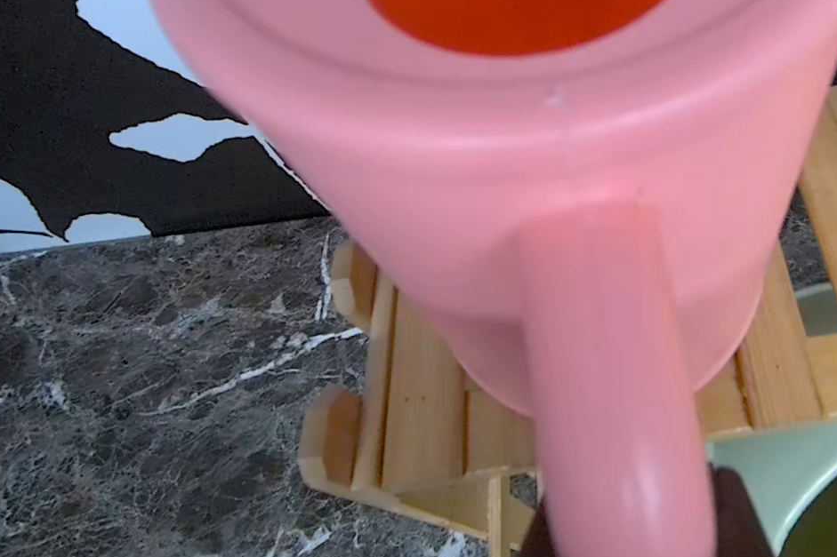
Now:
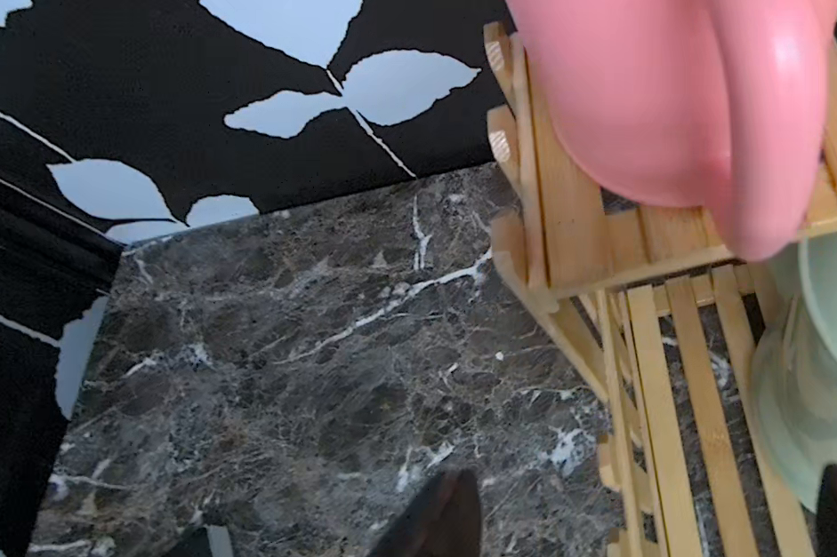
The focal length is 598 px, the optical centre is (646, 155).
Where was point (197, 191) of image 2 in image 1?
[78, 208]
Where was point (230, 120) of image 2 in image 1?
[117, 139]
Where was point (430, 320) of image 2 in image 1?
[324, 380]
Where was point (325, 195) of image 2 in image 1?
[226, 223]
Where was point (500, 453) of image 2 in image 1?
[382, 545]
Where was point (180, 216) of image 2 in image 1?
[57, 231]
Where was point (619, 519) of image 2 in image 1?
out of view
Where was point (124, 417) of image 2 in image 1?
out of view
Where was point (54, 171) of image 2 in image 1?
out of view
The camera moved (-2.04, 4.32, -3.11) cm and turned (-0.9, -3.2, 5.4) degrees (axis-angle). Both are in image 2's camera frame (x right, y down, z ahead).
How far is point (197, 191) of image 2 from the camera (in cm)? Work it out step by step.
Same point in image 1: (78, 208)
Lens distortion: small
Corrected for the turn = (78, 208) rotated by (0.9, 3.2, -5.4) degrees = (146, 245)
Parallax in y = 245 − 191 = 54 px
Pixels from centre = 245 − 155 = 90 px
Depth = (focal length × move down − pixels from centre × move ahead) / parallax = (598 × 4.32 − 90 × (-3.11)) / 54 = (2583.36 − (-279.9)) / 54 = 2863.26 / 54 = 53.0 cm
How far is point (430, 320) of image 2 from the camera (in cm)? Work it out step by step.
Same point in image 1: (324, 380)
Lens distortion: small, but non-square pixels can throw off triangulation
Estimated depth ≈ 48.5 cm
